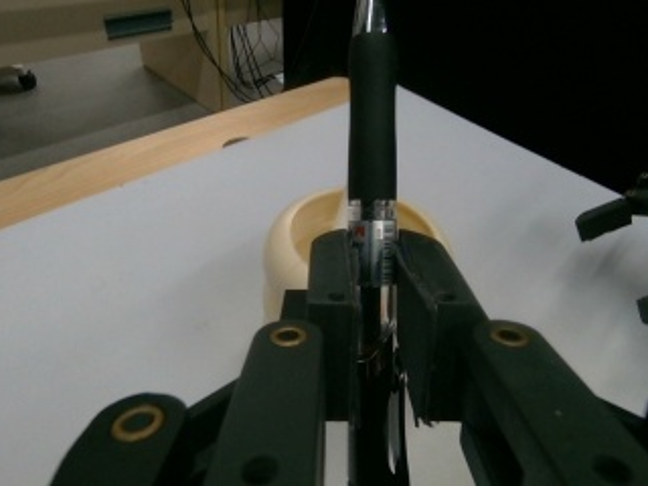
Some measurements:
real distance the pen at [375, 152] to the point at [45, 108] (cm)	187.8
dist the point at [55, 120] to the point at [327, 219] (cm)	164.2
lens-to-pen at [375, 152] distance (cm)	9.1
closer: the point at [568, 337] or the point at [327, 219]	point at [327, 219]
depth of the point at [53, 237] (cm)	33.9
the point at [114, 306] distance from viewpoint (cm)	30.0
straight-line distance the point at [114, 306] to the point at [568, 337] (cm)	32.4
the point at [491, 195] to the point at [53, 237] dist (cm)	39.6
